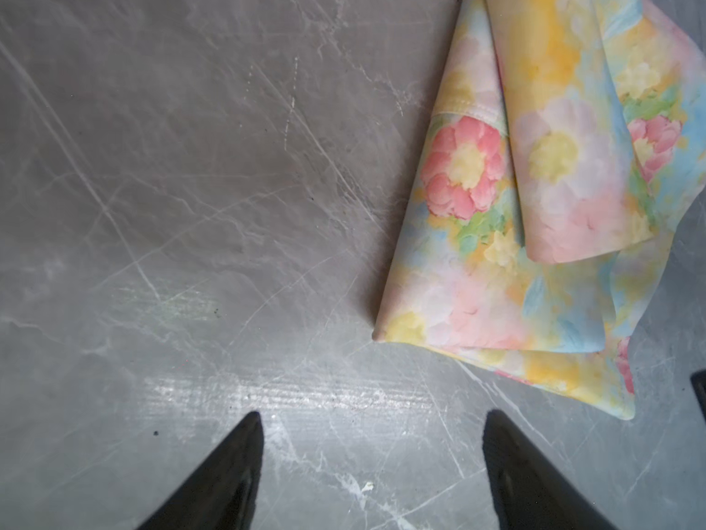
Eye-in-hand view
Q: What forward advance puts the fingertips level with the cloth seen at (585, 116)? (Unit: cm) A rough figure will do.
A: 9 cm.
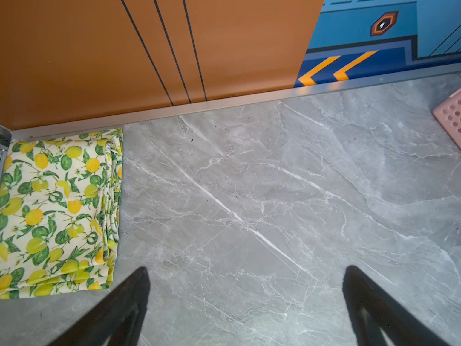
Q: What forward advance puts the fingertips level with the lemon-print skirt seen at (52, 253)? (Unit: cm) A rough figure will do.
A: 15 cm.
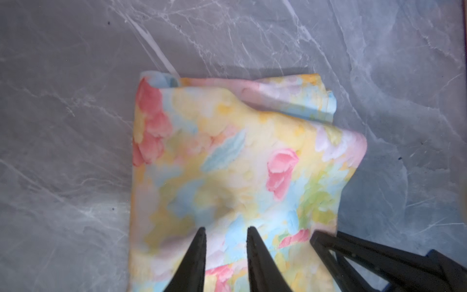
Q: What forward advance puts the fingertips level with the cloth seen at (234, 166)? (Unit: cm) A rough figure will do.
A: 2 cm.
